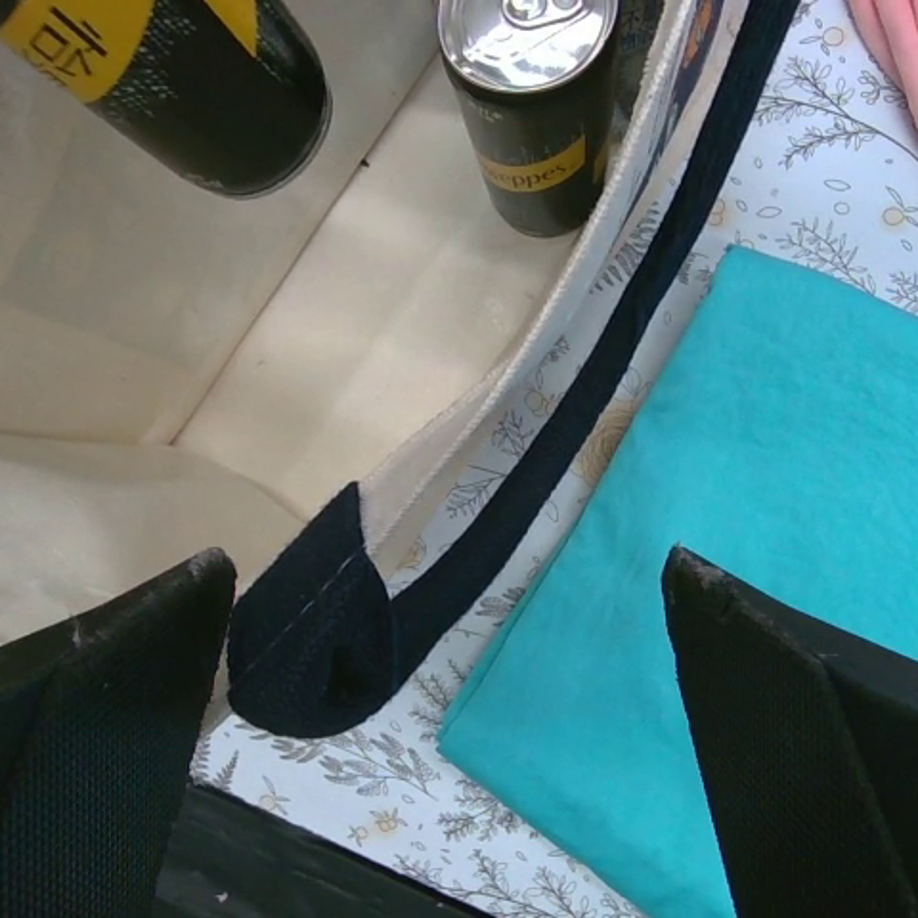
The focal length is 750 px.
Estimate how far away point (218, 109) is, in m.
0.188
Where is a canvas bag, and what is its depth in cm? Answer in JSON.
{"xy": [104, 377], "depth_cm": 31.3}
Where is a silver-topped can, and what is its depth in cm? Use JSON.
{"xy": [530, 65], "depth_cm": 22.4}
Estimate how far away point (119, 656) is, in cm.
9.7
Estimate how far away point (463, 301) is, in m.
0.374
